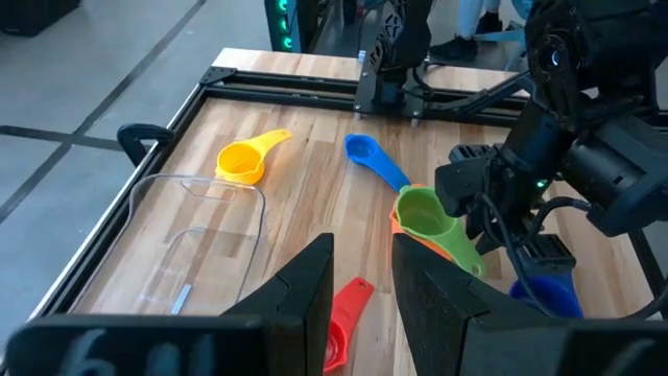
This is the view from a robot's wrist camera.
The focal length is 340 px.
**Question:** If a curtain were drawn across the photo starting from the left edge, would the blue cup near (553, 287) be hidden before the centre is?
**Answer:** No.

**Question:** Which side of the blue cup near (553, 287), left or right from the camera's view, can a gripper come in from sideways with no risk of bumping the light green plastic measuring cup near (425, 222)?
**Answer:** Right.

**Question:** Would at least one of these be false in the camera view: 'the light green plastic measuring cup near (425, 222) is right of the gripper', 'the gripper is left of the light green plastic measuring cup near (425, 222)'?
**Answer:** No.

